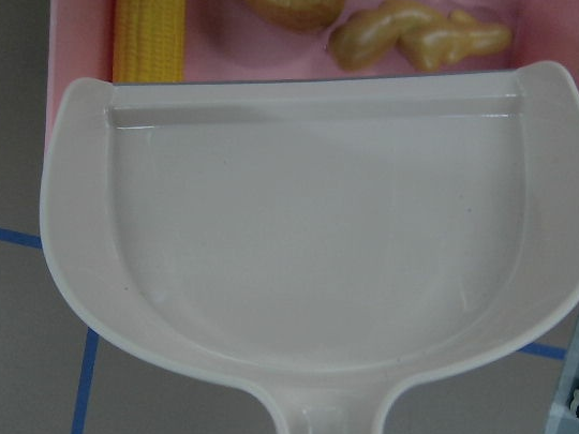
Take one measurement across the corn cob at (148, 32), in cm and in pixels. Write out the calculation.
Physical span ≈ 4.8 cm
Opposite edges: (114, 32), (183, 32)
Span in pixels = 183 - 114 = 69 px
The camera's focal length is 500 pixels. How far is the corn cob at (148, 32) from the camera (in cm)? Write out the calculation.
Distance = focal length · physical span / span in pixels = 500 · 4.8 / 69 = 34.8 cm
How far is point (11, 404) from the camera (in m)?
0.433
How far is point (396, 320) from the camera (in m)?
0.201
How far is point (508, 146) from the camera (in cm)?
22.4
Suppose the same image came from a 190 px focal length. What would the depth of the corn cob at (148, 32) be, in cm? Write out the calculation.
Distance = focal length · physical span / span in pixels = 190 · 4.8 / 69 = 13.2 cm
